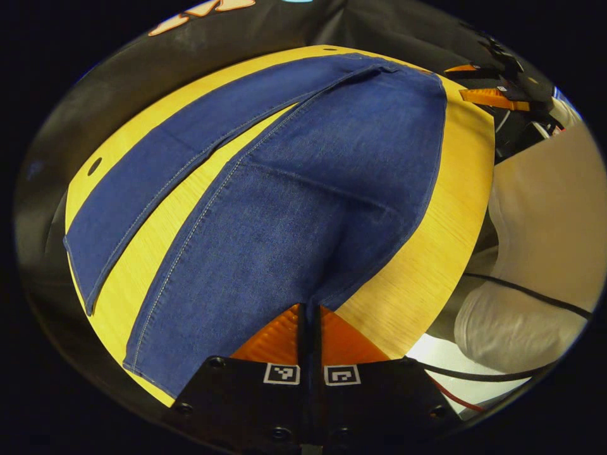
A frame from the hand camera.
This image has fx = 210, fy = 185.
1. Does the spot at pixel (275, 294) appear closer to the camera than the spot at pixel (232, 91) in this picture?
Yes
2. Checking: how far is the spot at pixel (453, 272) from my camera right now, in cm?
About 14.1 centimetres
3. Which is further off, the yellow wooden table @ (433, 253) or the spot at pixel (218, 210)?
The spot at pixel (218, 210)
4. camera to the spot at pixel (286, 207) distance pls
Report lengths in cm.
About 17.6 centimetres
5. Give the depth of the spot at pixel (203, 207) relative to the camera. Report lengths in cm.
About 18.7 centimetres
6. depth from camera for the spot at pixel (395, 332)
Report lengths in cm.
About 12.9 centimetres
7. Determine the distance from the spot at pixel (453, 272) to the yellow wooden table @ (433, 253). Report lengths in cm.
About 3.0 centimetres
